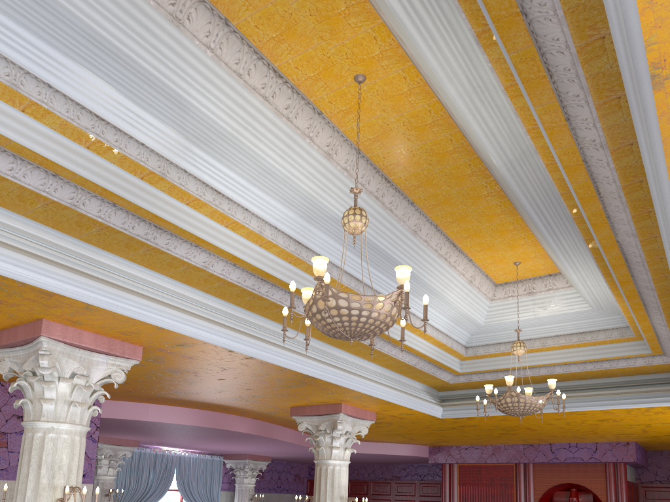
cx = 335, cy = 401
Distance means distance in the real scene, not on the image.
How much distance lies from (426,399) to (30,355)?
246 inches

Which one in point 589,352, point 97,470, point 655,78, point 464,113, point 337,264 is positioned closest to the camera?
point 655,78

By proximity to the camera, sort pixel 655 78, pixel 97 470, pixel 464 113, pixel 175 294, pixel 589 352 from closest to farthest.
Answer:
1. pixel 655 78
2. pixel 464 113
3. pixel 175 294
4. pixel 589 352
5. pixel 97 470

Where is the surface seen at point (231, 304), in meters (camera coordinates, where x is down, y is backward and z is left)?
(-1.06, -6.08, 1.12)

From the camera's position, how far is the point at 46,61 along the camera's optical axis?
3.45m

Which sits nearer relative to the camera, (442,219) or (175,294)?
(175,294)

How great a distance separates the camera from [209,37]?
3785 mm

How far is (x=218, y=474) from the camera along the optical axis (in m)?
16.5

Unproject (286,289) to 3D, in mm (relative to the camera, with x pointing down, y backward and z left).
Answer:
(-1174, -5854, 509)

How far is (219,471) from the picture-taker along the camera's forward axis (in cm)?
1656

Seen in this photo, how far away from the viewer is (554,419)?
9757 mm

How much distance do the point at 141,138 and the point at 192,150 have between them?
41cm

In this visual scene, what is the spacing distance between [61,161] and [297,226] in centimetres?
224

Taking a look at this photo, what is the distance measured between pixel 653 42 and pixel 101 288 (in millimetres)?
3994

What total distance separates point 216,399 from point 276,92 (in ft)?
17.6

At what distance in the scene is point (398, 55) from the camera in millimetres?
4059

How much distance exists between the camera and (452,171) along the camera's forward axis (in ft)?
17.9

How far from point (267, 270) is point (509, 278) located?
4.08 meters

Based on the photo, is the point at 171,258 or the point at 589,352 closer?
the point at 171,258

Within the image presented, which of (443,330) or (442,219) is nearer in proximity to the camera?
(442,219)

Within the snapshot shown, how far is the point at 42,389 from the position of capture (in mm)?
5313

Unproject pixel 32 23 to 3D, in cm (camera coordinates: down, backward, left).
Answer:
(-221, -327, 177)

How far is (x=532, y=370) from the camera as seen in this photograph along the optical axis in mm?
8850
